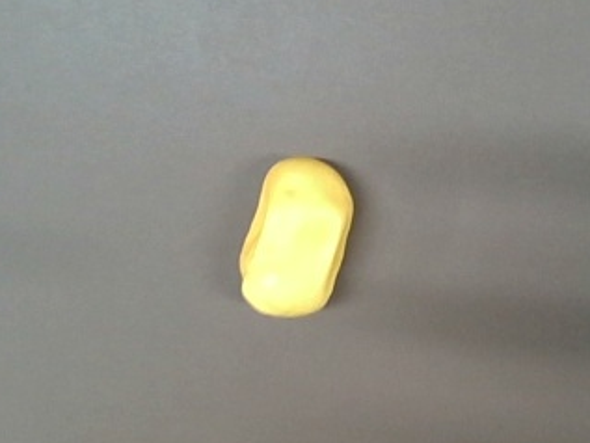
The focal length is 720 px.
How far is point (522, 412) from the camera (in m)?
0.445
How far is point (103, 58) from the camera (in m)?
0.402
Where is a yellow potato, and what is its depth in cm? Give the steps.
Pixel: (293, 250)
Edges: (273, 314), (321, 162)
Apparent size = √((321 − 273)² + (314 − 162)²) = 159 px
True size ≈ 8.6 cm
Depth = focal length × true size ÷ apparent size = 720 × 8.6 ÷ 159 = 38.9 cm
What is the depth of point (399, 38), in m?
0.395
